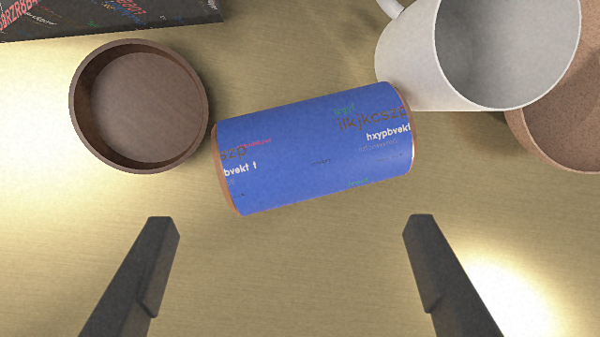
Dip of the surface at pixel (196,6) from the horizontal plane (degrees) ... 90
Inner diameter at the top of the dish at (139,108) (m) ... 0.085
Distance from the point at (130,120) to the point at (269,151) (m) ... 0.118
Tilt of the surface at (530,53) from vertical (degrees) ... 0
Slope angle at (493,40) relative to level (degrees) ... 90
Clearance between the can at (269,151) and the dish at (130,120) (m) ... 0.009
